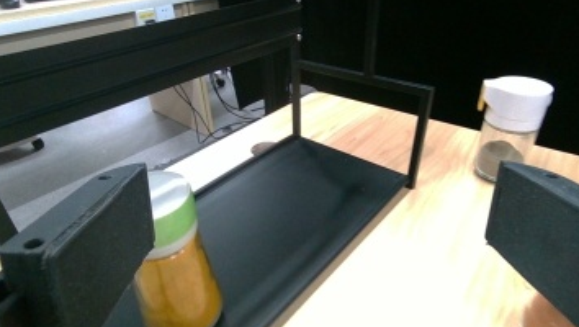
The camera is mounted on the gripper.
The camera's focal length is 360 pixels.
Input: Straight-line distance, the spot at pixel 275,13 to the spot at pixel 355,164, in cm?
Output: 22.8 cm or so.
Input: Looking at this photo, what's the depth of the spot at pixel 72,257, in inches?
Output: About 2.4 in.
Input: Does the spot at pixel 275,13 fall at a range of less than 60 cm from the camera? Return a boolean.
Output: True
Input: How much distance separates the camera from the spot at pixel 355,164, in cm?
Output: 50.5 cm from the camera.
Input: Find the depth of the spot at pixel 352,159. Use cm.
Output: Around 51.6 cm.
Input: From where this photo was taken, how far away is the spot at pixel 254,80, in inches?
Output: The depth is 66.5 in.
